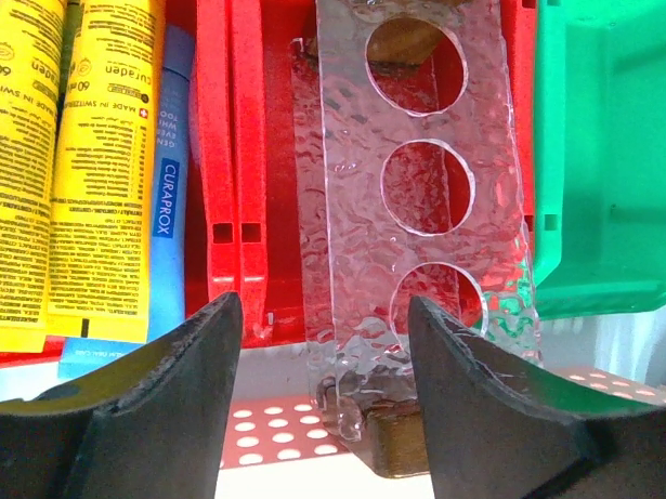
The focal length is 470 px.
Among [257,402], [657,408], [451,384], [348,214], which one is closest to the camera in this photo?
[657,408]

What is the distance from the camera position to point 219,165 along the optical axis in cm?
16.0

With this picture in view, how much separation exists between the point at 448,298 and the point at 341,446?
74 mm

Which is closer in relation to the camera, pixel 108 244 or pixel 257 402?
pixel 108 244

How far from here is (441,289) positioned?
0.166 metres

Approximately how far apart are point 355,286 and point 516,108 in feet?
0.331

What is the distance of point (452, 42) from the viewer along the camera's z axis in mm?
181

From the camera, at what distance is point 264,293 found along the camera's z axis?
0.174m

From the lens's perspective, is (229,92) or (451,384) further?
(229,92)

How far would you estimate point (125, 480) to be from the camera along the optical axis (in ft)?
0.214

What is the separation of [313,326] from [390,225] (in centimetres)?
6.5

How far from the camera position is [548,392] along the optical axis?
0.072 m

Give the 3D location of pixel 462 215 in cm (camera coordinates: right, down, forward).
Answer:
(4.8, -1.2, 17.3)

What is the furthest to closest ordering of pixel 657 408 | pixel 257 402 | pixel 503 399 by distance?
pixel 257 402 > pixel 503 399 > pixel 657 408

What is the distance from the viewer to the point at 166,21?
19.4 cm

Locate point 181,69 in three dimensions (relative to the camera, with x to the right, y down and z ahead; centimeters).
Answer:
(-6.5, -7.7, 19.7)

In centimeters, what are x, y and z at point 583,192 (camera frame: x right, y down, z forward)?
(15.3, -3.5, 28.6)

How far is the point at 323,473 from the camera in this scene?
0.172 metres

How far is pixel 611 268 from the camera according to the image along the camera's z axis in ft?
0.906

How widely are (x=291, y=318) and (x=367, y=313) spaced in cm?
5.9

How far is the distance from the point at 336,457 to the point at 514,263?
0.098 metres

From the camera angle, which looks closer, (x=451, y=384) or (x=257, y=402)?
(x=451, y=384)

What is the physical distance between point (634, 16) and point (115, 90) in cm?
27.3
